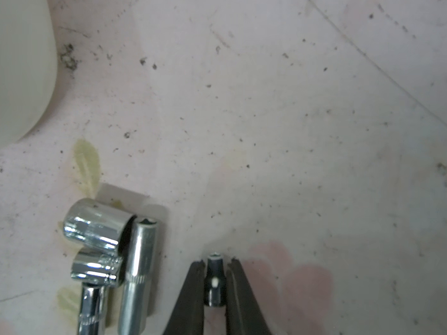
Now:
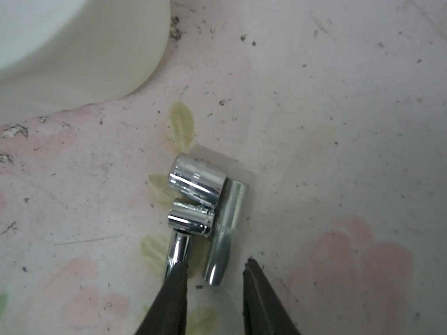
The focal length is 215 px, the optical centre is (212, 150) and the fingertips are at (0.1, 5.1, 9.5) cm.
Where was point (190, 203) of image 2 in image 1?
[93, 253]
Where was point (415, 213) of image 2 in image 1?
[332, 230]
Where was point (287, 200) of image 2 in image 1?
[203, 232]
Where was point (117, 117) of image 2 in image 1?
[18, 163]
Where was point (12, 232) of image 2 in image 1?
out of view
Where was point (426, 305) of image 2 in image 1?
[348, 324]
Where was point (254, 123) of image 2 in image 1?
[162, 153]
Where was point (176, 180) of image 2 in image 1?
[71, 231]
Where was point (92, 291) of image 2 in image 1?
out of view
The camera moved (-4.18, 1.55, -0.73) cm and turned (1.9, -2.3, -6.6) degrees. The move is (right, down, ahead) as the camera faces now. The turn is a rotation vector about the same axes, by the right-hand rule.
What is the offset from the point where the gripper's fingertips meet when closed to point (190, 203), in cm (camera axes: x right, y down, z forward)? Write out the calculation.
Match in image 1: (93, 253)
Lens distortion: small
With the camera's turn undone = (93, 253) rotated by (-1.9, 2.3, 6.6) degrees = (91, 246)
Disparity in x = 91 - 190 = -99 px
Pixels from centre = 91 - 212 = -121 px
Depth = (focal length * move right - pixels from centre * move ahead) / disparity = (215 * (-4.18) - (-121) * (-0.73)) / (-99) = (-898.7 - 88.33) / (-99) = -987.03 / (-99) = 10.0 cm
Right of the camera: about -1.1 cm
Down from the camera: about 2.3 cm
From the fingertips = (right, down, depth) - fingertips = (-1.1, 2.3, 10.0) - (0.1, 5.1, 9.5) = (-1.2, -2.8, 0.5) cm
Between the fingers? no
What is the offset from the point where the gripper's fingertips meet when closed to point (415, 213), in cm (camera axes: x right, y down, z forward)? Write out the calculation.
Match in image 1: (332, 230)
Lens distortion: small
With the camera's turn undone = (332, 230) rotated by (-1.9, 2.3, 6.6) degrees = (334, 255)
Disparity in x = 334 - 415 = -81 px
Pixels from centre = 334 - 212 = 122 px
Depth = (focal length * move right - pixels from centre * move ahead) / disparity = (215 * (-4.18) - 122 * (-0.73)) / (-81) = (-898.7 - (-89.06)) / (-81) = -809.64 / (-81) = 10.0 cm
Right of the camera: about 9.5 cm
Down from the camera: about 2.7 cm
From the fingertips = (right, down, depth) - fingertips = (9.5, 2.7, 10.0) - (0.1, 5.1, 9.5) = (9.4, -2.4, 0.5) cm
Between the fingers? no
